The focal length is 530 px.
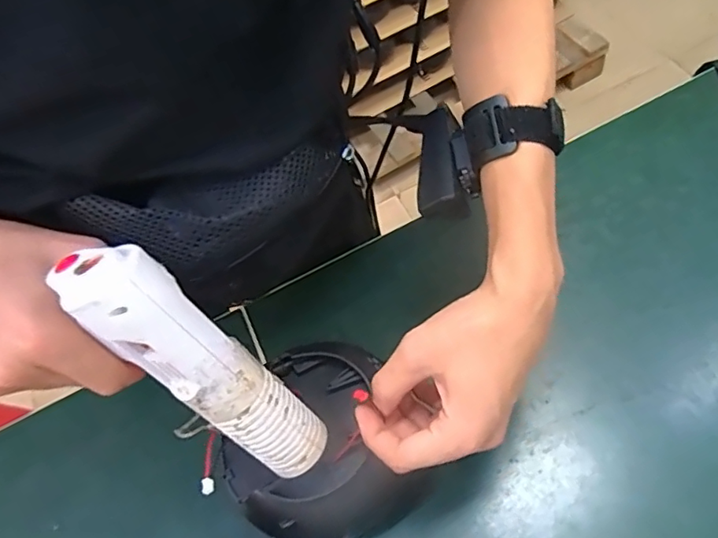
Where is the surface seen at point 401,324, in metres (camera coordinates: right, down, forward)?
(0.042, 0.050, 0.489)

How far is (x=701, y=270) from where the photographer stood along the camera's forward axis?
0.447m

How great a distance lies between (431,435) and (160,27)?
0.788 ft

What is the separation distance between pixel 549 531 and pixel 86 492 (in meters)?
0.362

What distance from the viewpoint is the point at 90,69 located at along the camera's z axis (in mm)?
251

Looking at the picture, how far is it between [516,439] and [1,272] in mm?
344

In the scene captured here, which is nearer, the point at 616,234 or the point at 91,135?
the point at 91,135

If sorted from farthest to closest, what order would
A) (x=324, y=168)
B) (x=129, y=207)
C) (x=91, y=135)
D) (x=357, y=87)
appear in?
(x=357, y=87), (x=324, y=168), (x=129, y=207), (x=91, y=135)

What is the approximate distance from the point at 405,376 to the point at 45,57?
0.222 metres

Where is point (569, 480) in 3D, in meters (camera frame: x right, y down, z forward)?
(0.159, 0.158, 0.388)

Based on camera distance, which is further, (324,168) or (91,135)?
(324,168)

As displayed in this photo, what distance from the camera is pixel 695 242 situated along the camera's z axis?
0.462 m

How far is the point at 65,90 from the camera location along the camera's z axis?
10.07 inches

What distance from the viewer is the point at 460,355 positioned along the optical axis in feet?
0.936

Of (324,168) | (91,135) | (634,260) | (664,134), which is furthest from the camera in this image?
(664,134)

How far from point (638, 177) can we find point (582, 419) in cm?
24.8

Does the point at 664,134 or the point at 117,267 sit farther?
the point at 664,134

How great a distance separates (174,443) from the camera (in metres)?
0.476

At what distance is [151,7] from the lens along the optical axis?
0.240m

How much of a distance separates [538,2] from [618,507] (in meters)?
0.348

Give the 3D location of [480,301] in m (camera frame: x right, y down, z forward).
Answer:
(0.068, 0.018, 0.289)

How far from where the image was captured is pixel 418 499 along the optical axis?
0.413 metres

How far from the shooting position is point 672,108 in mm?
524
